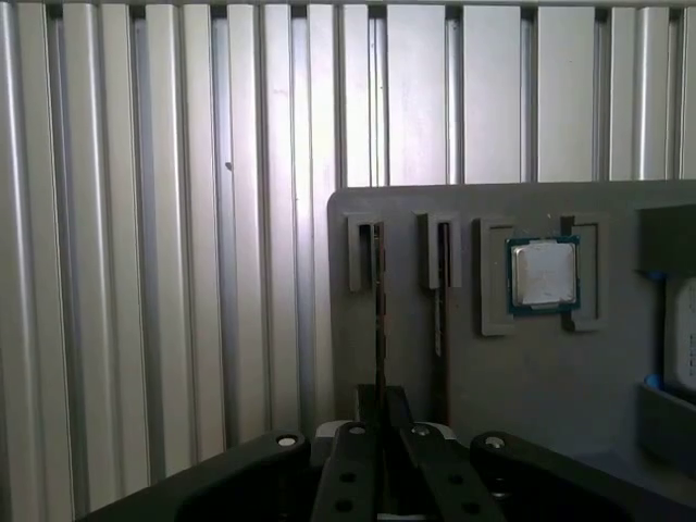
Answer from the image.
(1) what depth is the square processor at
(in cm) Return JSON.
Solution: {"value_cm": 20.6}
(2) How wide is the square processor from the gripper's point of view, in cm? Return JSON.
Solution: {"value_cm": 3.5}
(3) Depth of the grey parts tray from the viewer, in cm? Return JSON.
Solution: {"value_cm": 22.3}
